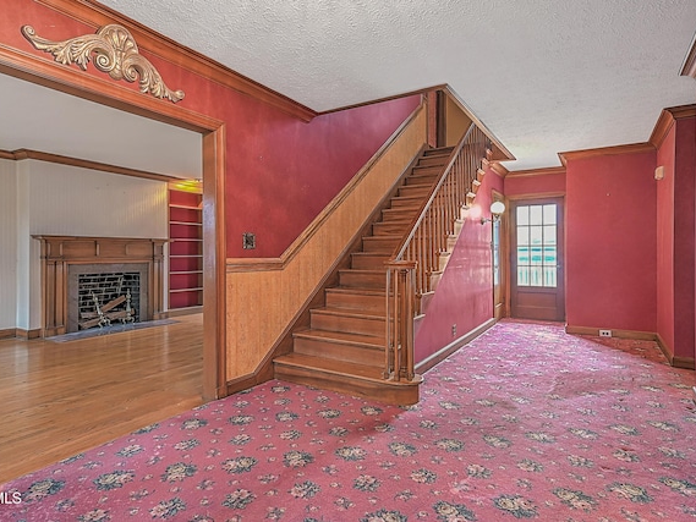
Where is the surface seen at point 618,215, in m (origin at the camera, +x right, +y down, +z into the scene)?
(3.60, -0.60, 5.54)

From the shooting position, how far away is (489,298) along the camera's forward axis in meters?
6.43

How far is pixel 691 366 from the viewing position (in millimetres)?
4069

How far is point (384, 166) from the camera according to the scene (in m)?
5.60

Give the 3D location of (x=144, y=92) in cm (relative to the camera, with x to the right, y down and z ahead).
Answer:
(-131, -109, 268)

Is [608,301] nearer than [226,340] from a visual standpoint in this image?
No

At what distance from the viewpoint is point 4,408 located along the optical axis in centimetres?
311

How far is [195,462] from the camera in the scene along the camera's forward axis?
2286mm

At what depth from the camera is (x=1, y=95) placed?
3751mm

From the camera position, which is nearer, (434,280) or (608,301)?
(434,280)

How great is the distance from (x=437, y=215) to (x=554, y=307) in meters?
3.91

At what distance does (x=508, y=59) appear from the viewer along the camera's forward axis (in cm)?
303

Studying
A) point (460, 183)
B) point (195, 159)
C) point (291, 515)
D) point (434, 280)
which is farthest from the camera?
point (195, 159)

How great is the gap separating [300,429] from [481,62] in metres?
2.90

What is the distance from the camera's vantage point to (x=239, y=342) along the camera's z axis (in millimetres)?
3423

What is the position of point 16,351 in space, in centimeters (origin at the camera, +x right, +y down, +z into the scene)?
(-396, 108, 498)

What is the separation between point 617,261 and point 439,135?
11.4 feet

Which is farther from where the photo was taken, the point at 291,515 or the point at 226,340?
the point at 226,340

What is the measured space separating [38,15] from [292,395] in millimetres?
2893

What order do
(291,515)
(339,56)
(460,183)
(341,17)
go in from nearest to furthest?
(291,515) < (341,17) < (339,56) < (460,183)

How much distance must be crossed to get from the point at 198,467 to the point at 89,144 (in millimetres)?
4800

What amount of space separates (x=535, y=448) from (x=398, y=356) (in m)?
1.11

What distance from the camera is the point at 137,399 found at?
3335 mm
